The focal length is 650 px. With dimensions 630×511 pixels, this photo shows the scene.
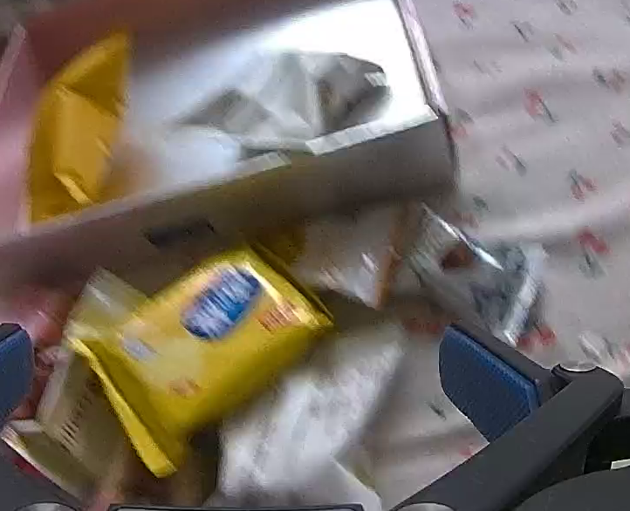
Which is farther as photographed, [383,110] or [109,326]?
[383,110]

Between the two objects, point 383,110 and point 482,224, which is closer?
point 482,224

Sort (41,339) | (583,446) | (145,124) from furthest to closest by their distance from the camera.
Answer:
1. (145,124)
2. (41,339)
3. (583,446)

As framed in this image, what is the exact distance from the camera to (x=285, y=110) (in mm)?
276

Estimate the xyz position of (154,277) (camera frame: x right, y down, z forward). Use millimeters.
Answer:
(-76, 11, 304)

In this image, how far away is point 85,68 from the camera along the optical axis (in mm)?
317

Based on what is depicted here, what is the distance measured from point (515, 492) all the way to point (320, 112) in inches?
8.84

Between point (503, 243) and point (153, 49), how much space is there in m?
0.266

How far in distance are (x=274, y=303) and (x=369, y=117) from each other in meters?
0.111

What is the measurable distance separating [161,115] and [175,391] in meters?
0.197

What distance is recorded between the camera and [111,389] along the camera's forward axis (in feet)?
0.739

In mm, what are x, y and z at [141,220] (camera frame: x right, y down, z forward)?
(-76, -15, 277)

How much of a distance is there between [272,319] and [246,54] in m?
0.193

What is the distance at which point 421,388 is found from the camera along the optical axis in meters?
0.239

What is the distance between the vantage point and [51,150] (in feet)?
0.986

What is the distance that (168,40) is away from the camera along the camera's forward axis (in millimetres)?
399

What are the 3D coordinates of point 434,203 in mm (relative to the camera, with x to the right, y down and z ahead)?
(52, -22, 277)

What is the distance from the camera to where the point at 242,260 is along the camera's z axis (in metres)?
0.257

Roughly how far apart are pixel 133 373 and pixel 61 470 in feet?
0.170

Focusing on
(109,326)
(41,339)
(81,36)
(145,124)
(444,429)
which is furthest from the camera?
(81,36)

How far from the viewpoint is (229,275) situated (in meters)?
0.251

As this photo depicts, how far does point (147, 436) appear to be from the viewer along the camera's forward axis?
0.215 metres

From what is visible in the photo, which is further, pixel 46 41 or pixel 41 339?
pixel 46 41
